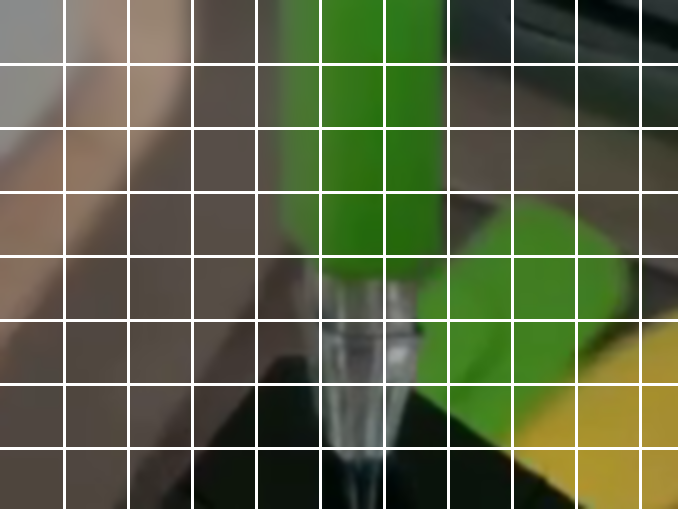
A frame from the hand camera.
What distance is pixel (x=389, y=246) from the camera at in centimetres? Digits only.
8.3
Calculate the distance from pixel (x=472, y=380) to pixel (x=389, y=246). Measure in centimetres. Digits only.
11.4
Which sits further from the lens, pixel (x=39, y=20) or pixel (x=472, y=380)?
pixel (x=39, y=20)
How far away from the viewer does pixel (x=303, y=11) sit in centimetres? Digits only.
8.0
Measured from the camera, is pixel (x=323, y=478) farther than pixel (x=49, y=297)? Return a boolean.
False
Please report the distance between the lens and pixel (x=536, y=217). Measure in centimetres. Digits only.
20.9
